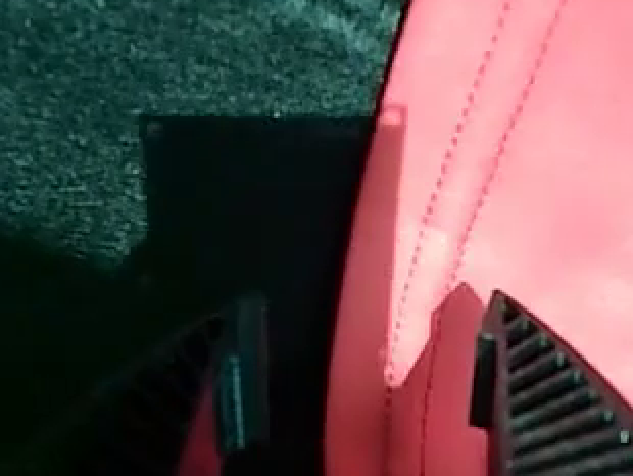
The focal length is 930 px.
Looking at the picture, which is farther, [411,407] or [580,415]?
[411,407]

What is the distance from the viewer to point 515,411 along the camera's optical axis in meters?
0.107

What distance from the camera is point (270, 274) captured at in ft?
0.473

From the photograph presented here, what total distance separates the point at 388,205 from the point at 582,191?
2.8 cm

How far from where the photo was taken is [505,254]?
0.138 meters

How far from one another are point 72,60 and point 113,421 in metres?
0.053

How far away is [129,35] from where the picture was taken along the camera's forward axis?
12.7cm

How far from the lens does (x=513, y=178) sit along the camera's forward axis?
13.3 centimetres

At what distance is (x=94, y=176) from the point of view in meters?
0.137

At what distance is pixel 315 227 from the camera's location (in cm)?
14.1

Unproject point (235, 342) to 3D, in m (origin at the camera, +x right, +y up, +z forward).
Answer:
(-0.011, -0.014, 0.123)

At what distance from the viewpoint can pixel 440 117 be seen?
0.129 m

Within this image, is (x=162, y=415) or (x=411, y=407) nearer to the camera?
(x=162, y=415)

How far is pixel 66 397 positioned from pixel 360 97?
0.069m

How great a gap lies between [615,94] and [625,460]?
0.055 m

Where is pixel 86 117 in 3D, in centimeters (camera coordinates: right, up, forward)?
(-3.3, 1.7, 13.2)

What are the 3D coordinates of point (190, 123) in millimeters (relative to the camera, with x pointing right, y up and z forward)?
(-18, 16, 133)

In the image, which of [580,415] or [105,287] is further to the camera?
[105,287]

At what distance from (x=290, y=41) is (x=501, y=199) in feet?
0.124

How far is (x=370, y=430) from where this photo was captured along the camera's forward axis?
0.493 feet
